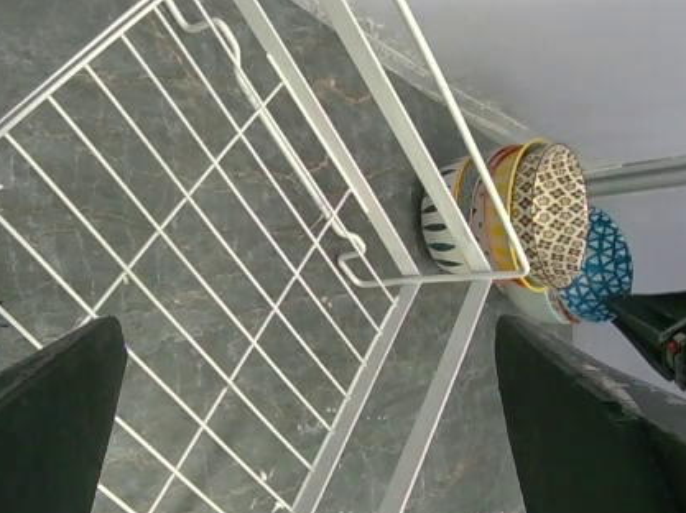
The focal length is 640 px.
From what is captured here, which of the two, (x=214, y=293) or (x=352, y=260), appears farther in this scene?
(x=352, y=260)

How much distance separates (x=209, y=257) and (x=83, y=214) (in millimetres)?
85

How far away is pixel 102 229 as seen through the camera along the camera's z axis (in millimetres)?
335

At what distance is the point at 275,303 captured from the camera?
42.9 centimetres

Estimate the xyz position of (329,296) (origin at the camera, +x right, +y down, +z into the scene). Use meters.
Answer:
(-0.010, 0.029, 0.471)

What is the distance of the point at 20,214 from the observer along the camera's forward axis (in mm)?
302

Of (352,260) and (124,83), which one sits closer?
(124,83)

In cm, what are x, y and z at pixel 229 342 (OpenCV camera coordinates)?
(-7.1, 5.3, 39.7)

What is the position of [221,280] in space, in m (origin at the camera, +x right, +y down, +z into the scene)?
(-0.076, 0.015, 0.395)

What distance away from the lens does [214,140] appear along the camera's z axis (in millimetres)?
398

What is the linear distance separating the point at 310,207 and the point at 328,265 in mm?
45

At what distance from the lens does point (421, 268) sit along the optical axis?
568mm

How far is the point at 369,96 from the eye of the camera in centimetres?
52.7

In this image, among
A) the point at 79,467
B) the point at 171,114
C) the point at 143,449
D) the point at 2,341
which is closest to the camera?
the point at 79,467

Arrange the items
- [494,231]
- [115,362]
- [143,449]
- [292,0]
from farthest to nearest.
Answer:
[494,231], [292,0], [143,449], [115,362]

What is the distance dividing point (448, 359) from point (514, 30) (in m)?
0.274

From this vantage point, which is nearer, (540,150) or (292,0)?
(292,0)

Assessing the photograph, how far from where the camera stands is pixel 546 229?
0.499 m

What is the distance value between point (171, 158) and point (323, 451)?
0.651 feet

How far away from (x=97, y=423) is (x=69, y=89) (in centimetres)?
24.9

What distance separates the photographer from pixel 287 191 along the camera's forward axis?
44.4 cm

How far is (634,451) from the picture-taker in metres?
0.085
